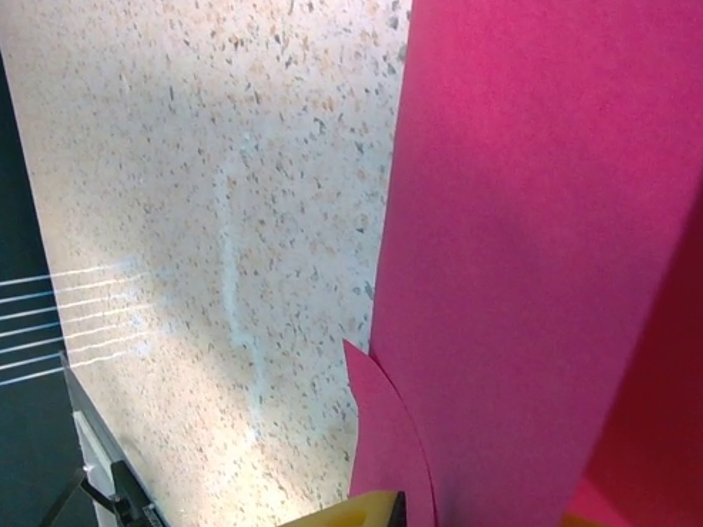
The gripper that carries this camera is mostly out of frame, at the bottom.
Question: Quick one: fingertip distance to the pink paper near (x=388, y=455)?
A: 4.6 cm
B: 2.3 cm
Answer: A

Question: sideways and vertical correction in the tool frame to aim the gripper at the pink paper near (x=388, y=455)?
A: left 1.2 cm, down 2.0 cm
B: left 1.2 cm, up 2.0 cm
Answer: A

